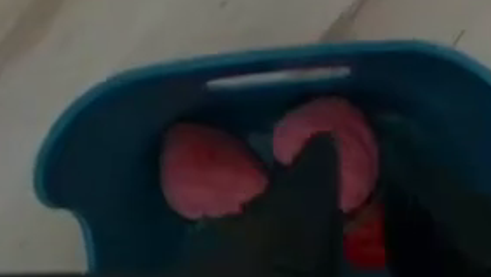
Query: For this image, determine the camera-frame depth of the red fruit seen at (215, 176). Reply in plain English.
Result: From the viewpoint of this photo, the red fruit seen at (215, 176) is 14.3 centimetres away.
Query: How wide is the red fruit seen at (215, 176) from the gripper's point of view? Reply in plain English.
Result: The true width of the red fruit seen at (215, 176) is 2.6 centimetres.
